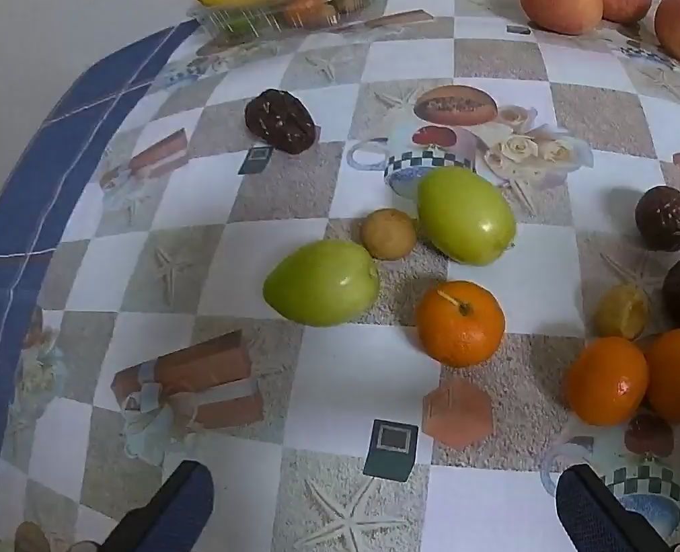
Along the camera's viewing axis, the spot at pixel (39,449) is 0.21 m out.
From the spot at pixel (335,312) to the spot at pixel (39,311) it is 0.27 m.
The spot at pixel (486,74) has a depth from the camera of 0.26 m.
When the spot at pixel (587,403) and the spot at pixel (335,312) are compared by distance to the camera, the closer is the spot at pixel (587,403).
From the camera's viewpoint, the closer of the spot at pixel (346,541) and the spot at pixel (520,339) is the spot at pixel (346,541).
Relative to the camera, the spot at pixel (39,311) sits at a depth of 0.27 m.
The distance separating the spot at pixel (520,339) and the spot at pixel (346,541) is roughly 0.12 m.
